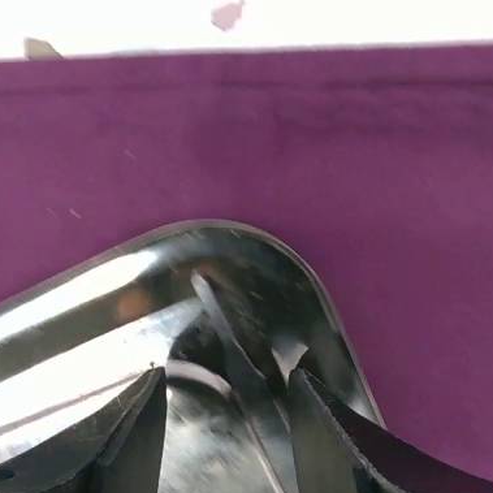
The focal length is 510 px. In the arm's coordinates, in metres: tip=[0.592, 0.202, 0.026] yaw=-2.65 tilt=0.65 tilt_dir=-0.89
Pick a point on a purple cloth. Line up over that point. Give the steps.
Purple cloth: at (453, 185)
Going straight down, the gripper lands at: (230, 373)
Offset right in the picture ≈ 0.059 m
Offset up in the picture ≈ 0.056 m
Picture right, in the arm's axes = (cos(yaw), sin(yaw)) = (cos(-2.65), sin(-2.65)) = (-0.882, -0.472)
Picture up, in the arm's axes = (-sin(yaw), cos(yaw)) = (0.472, -0.882)
Move = offset right * picture right + offset up * picture up = 0.059 * (-0.882, -0.472) + 0.056 * (0.472, -0.882) = (-0.026, -0.077) m
Goal = tip + move = (0.592, 0.202) + (-0.026, -0.077) = (0.566, 0.125) m
Length of the move = sqrt((-0.026)^2 + (-0.077)^2) = 0.081 m
Already lined up (within 0.02 m)? 0.081 >= 0.02, so no
